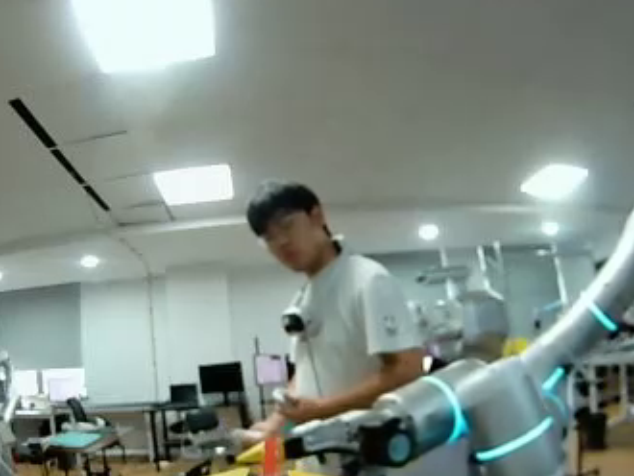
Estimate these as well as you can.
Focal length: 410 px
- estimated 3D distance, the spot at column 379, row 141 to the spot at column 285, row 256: 7.1 feet
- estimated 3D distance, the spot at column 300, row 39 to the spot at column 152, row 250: 10.3 feet
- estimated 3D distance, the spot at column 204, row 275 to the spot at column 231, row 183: 6.6 feet
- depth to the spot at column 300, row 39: 6.2 feet
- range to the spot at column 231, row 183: 10.9 feet
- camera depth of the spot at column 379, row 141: 9.8 feet
